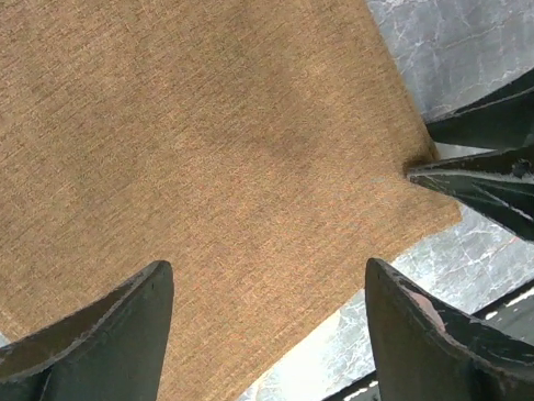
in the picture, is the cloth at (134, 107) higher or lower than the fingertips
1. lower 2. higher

2.

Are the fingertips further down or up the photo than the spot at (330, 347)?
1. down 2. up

2.

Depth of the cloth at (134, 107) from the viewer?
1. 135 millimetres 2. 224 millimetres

2.

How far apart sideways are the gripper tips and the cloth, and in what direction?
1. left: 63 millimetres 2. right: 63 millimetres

1.

